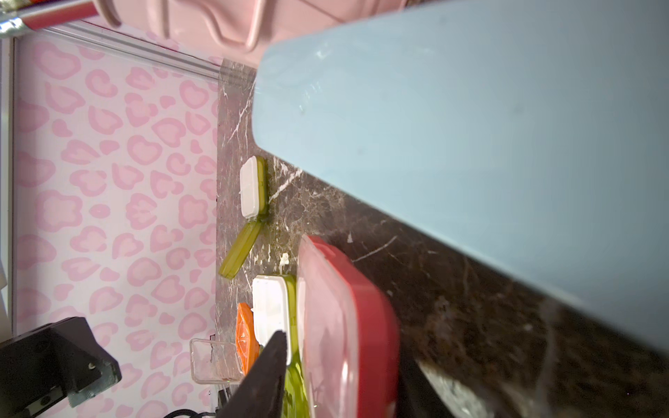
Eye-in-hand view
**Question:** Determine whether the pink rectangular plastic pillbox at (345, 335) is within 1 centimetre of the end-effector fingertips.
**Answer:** no

